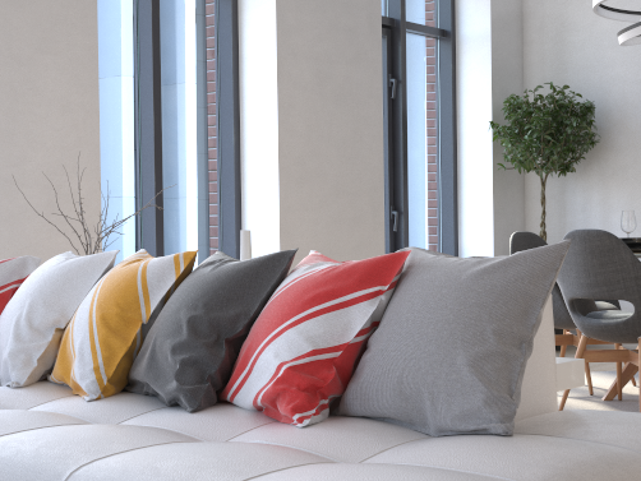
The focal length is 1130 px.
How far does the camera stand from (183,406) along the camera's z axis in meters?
2.90

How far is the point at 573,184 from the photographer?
8713 millimetres

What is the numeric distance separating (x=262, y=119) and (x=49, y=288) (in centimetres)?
374

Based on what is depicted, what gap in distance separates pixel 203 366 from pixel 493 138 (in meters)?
5.90

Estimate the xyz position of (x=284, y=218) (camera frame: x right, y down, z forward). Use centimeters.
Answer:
(-22, -13, 707)

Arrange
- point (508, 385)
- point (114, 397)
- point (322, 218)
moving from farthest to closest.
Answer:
point (322, 218) > point (114, 397) > point (508, 385)

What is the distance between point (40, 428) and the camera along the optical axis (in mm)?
2739

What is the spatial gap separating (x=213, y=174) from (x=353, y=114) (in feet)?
3.34

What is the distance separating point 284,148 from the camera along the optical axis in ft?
23.2

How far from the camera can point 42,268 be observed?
367 centimetres

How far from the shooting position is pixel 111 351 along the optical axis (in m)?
3.18

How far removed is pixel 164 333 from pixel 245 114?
4.32m

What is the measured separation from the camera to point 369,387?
8.58ft

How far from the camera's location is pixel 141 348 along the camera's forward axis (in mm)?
3214

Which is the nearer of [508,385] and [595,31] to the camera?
[508,385]

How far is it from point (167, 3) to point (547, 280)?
498 centimetres

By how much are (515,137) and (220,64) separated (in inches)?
91.6

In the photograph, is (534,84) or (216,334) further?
(534,84)

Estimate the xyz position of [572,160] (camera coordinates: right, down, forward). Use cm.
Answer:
(190, -61, 843)

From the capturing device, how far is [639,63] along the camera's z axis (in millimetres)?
8315

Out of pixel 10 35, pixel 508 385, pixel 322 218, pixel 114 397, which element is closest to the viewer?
pixel 508 385

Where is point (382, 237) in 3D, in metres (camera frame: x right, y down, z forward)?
(0.43, -0.02, 7.75)
